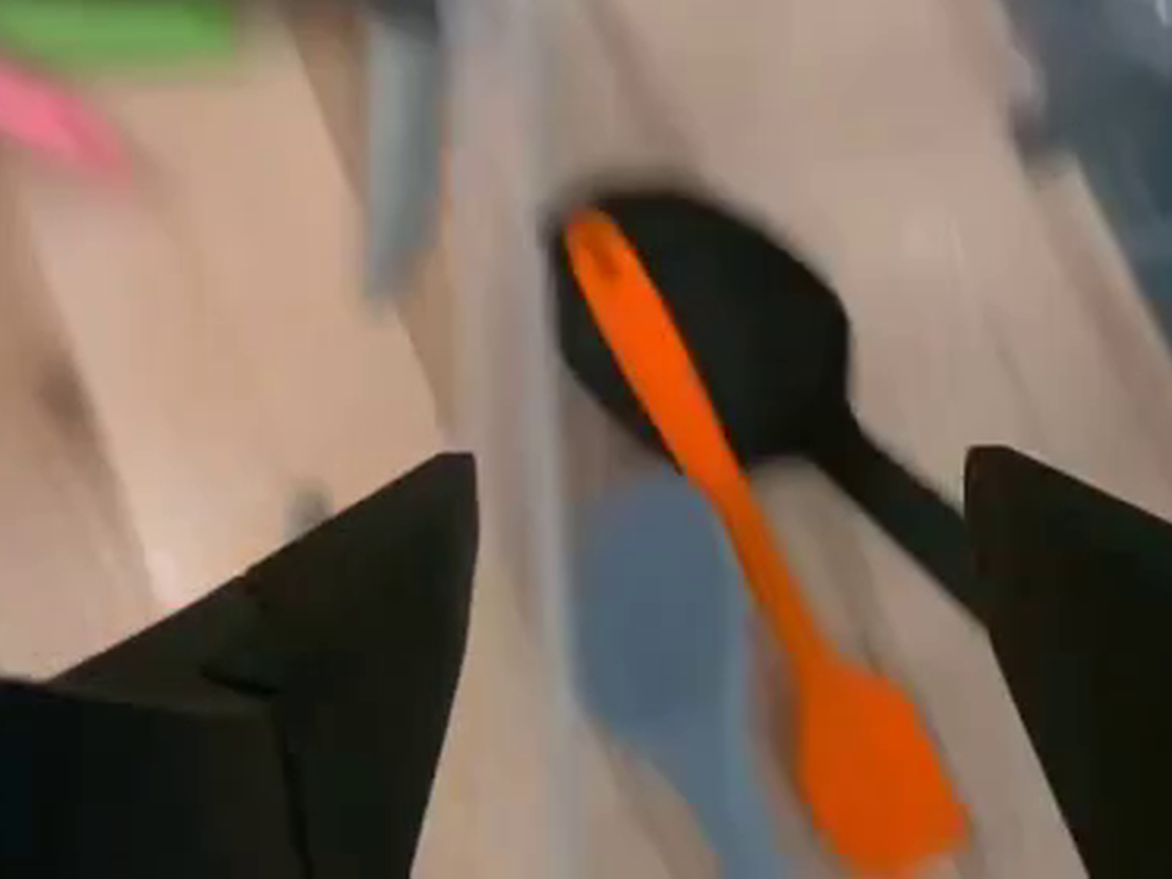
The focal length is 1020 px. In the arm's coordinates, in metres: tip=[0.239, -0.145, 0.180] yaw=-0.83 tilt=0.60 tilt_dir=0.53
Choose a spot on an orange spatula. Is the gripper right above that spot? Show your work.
Orange spatula: at (883, 811)
Where the gripper would land: (583, 545)
Error right in the image ≈ 0.090 m
Error up in the image ≈ -0.077 m
Image right, in the arm's axes = (cos(yaw), sin(yaw)) = (cos(-0.83), sin(-0.83)) = (0.675, -0.738)
Image up, in the arm's axes = (-sin(yaw), cos(yaw)) = (0.738, 0.675)
Move = error right × image right + error up × image up = 0.090 × (0.675, -0.738) + (-0.077) × (0.738, 0.675) = (0.004, -0.118) m
Target = tip + move = (0.239, -0.145) + (0.004, -0.118) = (0.243, -0.263) m
Distance to move = √(0.004² + (-0.118)²) = 0.118 m
Lined up (within 0.02 m)? 0.118 ≥ 0.02, so no
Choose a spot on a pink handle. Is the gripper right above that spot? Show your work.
Pink handle: at (17, 105)
Where the gripper would land: (583, 545)
Error right in the image ≈ -0.167 m
Error up in the image ≈ 0.123 m
Image right, in the arm's axes = (cos(yaw), sin(yaw)) = (cos(-0.83), sin(-0.83)) = (0.675, -0.738)
Image up, in the arm's axes = (-sin(yaw), cos(yaw)) = (0.738, 0.675)
Move = error right × image right + error up × image up = -0.167 × (0.675, -0.738) + 0.123 × (0.738, 0.675) = (-0.022, 0.206) m
Target = tip + move = (0.239, -0.145) + (-0.022, 0.206) = (0.217, 0.061) m
Distance to move = √((-0.022)² + 0.206²) = 0.207 m
Lined up (within 0.02 m)? 0.207 ≥ 0.02, so no
